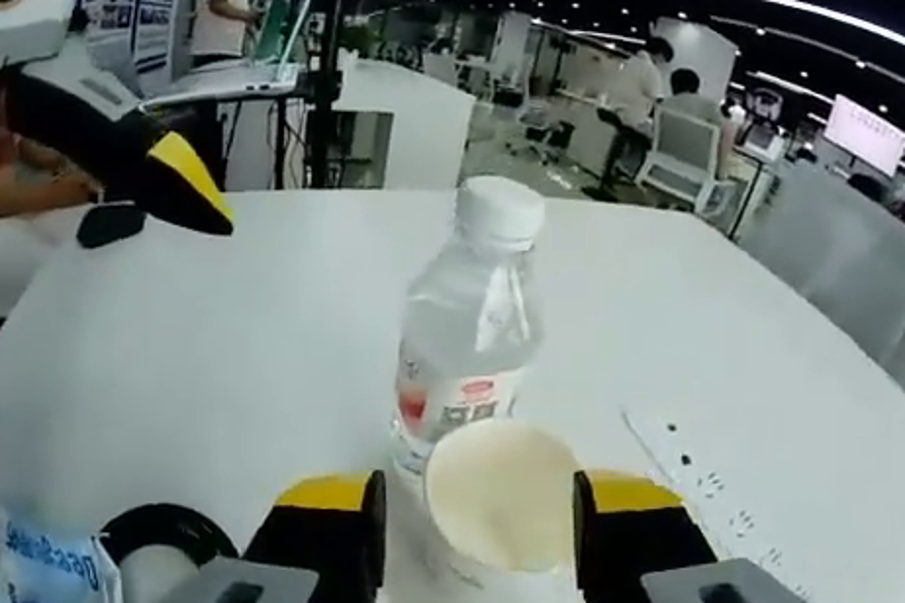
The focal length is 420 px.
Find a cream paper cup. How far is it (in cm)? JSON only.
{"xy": [498, 472], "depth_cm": 16.4}
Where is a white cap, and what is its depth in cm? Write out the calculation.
Location: (498, 208)
Edge pixels: (456, 202), (542, 223)
Span in the image = √((542 − 456)² + (223 − 202)²) = 89 px
True span ≈ 3.3 cm
Distance from the camera = focal length × true span / span in the image = 420 × 3.3 / 89 = 15.6 cm
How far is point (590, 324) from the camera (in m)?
0.42
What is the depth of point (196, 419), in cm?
22.9
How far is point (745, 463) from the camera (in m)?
0.28
